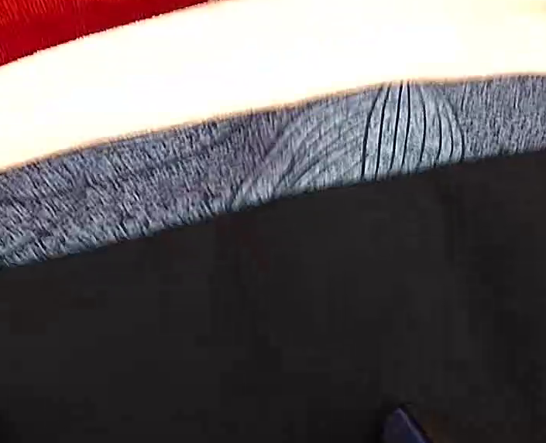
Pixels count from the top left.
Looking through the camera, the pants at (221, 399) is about twelve centimetres away.
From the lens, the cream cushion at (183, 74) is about seventeen centimetres away.
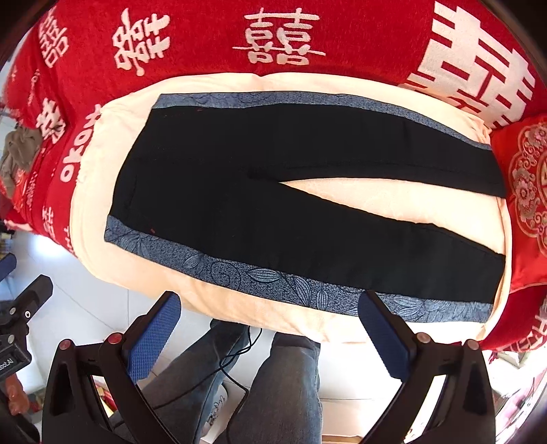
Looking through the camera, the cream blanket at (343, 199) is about thirty centimetres away.
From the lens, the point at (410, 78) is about twenty-seven centimetres away.
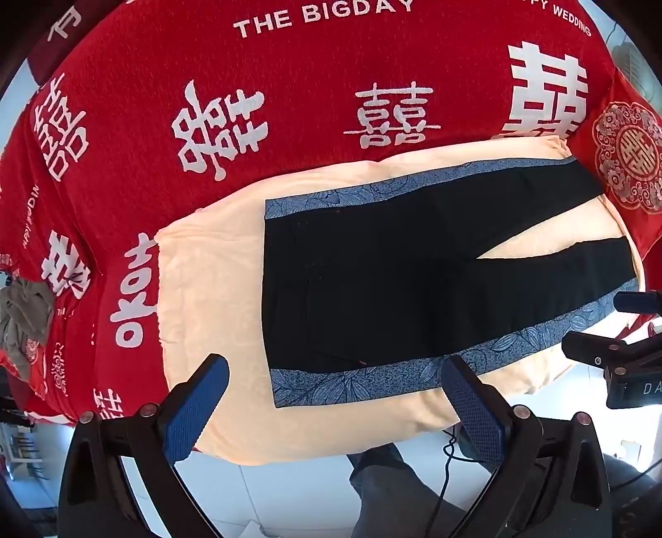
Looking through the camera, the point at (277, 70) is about thirty-one centimetres away.
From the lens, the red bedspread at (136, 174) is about thirty-eight centimetres away.
